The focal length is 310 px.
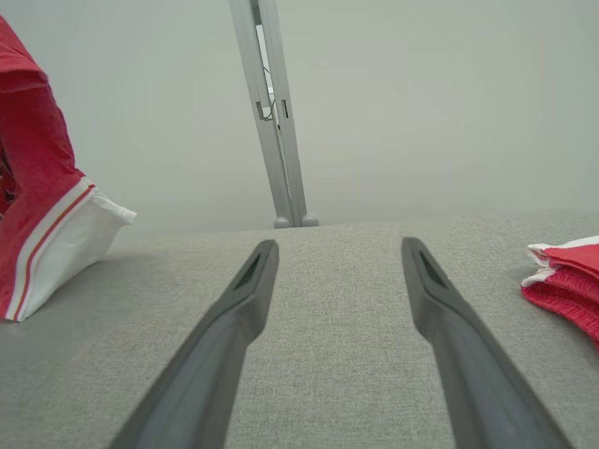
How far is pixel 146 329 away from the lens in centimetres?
28.9

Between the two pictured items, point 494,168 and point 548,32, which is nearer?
point 548,32

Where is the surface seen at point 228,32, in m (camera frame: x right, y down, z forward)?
(-0.132, -0.358, 0.581)

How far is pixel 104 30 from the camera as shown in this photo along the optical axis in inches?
24.00

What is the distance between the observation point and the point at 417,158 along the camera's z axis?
2.082ft

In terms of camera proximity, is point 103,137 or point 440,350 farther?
point 103,137

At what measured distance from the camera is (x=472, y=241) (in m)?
0.340

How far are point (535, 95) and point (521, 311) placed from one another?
515mm

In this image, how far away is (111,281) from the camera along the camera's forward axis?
0.373 m

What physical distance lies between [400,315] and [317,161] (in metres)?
0.474

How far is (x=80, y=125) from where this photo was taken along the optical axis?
71.4 cm

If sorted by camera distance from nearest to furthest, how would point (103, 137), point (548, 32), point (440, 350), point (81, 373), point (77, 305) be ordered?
point (440, 350) → point (81, 373) → point (77, 305) → point (548, 32) → point (103, 137)

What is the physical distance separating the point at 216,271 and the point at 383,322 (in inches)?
7.69

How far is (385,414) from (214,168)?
2.080ft

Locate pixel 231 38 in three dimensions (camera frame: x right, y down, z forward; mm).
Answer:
(-127, -349, 585)

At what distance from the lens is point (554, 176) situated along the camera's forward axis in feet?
1.984

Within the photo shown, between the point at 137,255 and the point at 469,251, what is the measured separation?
0.412 meters

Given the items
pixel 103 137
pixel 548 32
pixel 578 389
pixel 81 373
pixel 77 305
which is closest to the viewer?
pixel 578 389

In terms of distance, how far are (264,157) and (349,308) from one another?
48.9 centimetres

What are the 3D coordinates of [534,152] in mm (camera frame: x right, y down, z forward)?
(487, -150, 589)

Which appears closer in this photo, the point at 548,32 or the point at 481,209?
the point at 548,32

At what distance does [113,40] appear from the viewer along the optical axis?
0.616 metres

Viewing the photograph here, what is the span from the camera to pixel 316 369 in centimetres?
22.4
